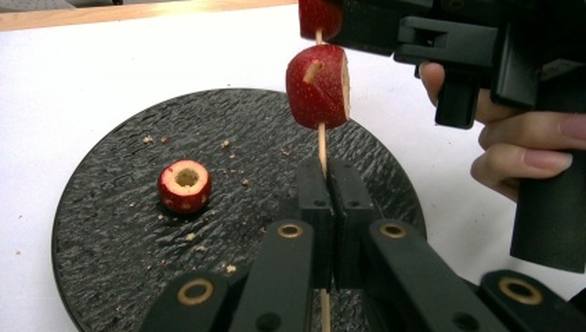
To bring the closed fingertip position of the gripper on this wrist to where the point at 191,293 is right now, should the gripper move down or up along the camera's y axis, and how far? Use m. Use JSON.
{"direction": "down", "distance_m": 0.017}

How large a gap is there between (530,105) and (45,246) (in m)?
0.246

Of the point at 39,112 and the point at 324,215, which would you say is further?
the point at 39,112

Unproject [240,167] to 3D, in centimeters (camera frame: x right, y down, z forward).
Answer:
(-3.6, 0.1, 20.8)

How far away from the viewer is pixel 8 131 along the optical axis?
0.688 feet

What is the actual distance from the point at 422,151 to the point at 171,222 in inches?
8.41

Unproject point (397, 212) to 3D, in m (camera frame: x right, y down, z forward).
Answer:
(0.066, 0.029, 0.191)

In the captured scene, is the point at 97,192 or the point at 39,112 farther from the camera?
the point at 39,112

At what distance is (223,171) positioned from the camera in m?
0.203

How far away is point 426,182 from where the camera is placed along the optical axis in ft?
0.795

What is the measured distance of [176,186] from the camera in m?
0.166

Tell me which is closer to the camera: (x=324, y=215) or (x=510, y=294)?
(x=510, y=294)

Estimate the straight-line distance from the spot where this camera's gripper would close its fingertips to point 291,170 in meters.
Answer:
0.101

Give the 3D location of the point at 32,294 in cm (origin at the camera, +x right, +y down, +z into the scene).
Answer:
(-12.6, 6.2, 14.4)

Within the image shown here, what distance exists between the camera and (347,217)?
75 millimetres

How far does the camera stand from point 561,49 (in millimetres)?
120

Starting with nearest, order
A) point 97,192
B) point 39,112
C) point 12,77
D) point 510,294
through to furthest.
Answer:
point 510,294 < point 97,192 < point 39,112 < point 12,77

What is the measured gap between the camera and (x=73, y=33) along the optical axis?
307 mm

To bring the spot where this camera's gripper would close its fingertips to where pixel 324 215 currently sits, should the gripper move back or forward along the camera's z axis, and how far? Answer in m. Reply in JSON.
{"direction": "back", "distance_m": 0.036}

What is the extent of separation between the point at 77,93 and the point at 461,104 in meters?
0.282

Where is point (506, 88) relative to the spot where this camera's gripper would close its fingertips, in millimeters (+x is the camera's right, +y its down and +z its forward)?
(80, -40, 11)

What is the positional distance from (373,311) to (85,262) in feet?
0.445

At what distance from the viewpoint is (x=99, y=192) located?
166mm

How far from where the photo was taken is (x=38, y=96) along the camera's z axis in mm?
237

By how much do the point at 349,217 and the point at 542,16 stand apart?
112 millimetres

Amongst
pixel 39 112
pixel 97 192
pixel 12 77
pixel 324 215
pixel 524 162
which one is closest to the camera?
pixel 324 215

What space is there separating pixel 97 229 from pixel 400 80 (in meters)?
0.326
